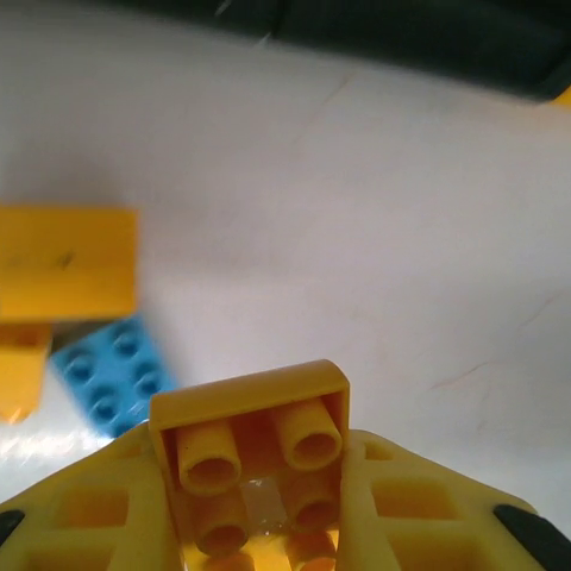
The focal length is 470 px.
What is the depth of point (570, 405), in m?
0.271
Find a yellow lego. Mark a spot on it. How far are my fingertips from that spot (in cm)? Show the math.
Where the fingertips would meet: pixel (258, 458), depth ≈ 9.4 cm
Yellow lego: pixel (66, 261), depth ≈ 13.1 cm
Forward = object depth − fingertip depth = 13.1 − 9.4 = 3.7 cm
Right of the fingertips ≈ -5.3 cm
Down from the fingertips ≈ -4.2 cm
Distance = √(forward² + right² + down²) = √(3.7² + (-5.3)² + (-4.2)²) = 7.7 cm
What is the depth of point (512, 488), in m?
0.268
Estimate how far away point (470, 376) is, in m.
0.238
